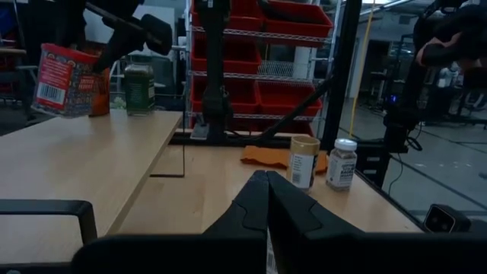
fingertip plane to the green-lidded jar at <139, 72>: 14 in
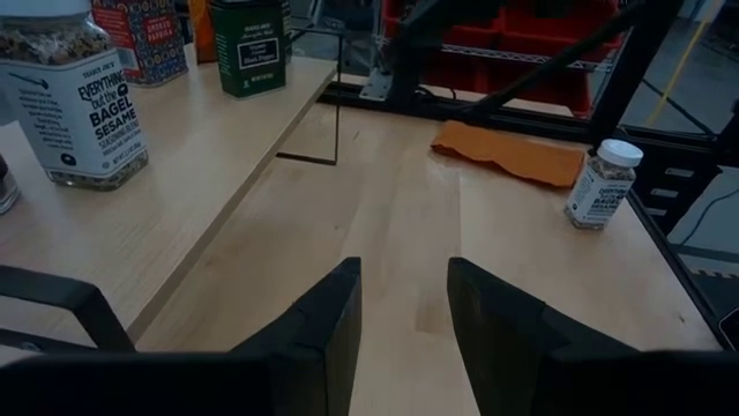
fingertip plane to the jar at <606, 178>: 13 in
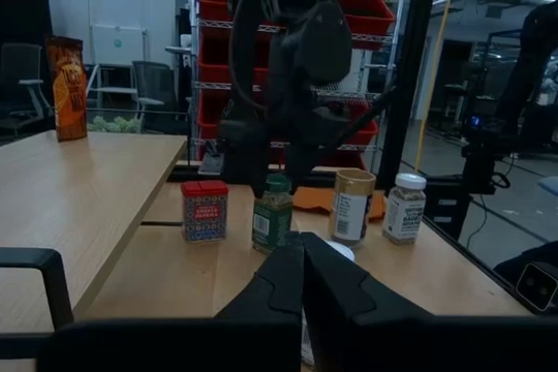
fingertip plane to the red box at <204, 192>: 14 in
